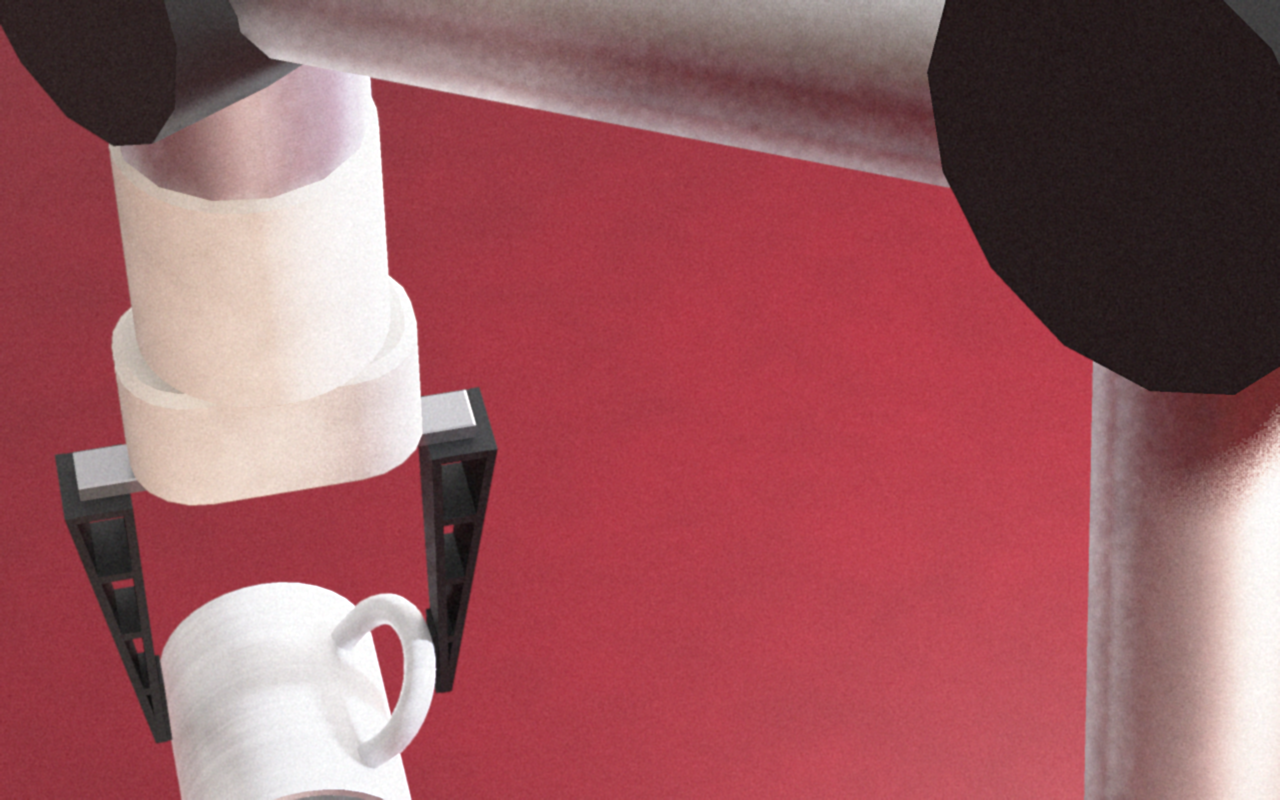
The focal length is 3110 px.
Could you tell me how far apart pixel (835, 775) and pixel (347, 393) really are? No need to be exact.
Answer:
0.6 m.
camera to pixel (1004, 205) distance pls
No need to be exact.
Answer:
0.6 m.
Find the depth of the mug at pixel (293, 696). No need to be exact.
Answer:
1.0 m.
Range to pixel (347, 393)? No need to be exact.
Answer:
0.9 m.
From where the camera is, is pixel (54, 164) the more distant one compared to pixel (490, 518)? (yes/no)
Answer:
Yes.
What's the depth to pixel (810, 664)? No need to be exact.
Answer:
1.6 m.
